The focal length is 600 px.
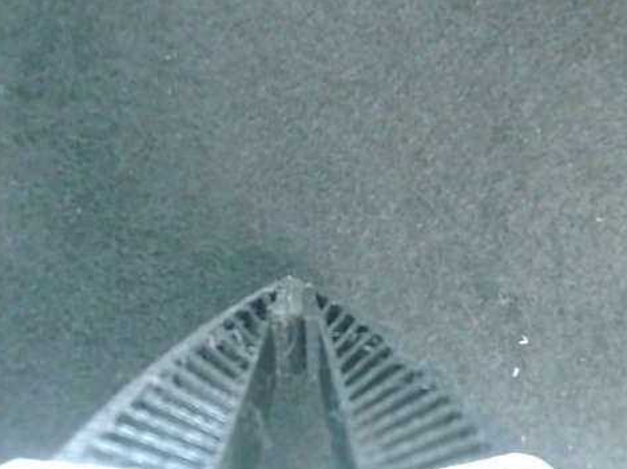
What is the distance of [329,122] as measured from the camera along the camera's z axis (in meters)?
0.162

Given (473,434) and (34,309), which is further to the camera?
(34,309)

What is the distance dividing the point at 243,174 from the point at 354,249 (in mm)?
36

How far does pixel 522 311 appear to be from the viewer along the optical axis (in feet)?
0.518

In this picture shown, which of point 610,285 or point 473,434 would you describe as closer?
point 473,434

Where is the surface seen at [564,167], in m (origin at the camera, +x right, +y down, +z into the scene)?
(0.067, -0.018, 0.157)

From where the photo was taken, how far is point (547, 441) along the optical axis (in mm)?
157

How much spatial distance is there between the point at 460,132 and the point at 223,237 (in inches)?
2.74

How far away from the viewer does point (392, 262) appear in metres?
0.159

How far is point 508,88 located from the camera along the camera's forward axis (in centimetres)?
15.8

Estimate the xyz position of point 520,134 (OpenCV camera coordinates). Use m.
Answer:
(0.056, -0.027, 0.158)

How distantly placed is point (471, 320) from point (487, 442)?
0.244 ft

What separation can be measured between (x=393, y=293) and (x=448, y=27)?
73 millimetres

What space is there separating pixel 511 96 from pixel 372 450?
0.107m

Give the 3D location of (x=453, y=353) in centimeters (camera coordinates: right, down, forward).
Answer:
(3.7, 3.1, 15.9)

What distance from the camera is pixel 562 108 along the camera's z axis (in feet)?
0.516

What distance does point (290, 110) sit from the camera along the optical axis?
0.164m

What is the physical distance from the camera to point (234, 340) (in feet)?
0.370

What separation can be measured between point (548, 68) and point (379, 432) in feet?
0.369

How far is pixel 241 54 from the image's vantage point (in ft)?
0.544
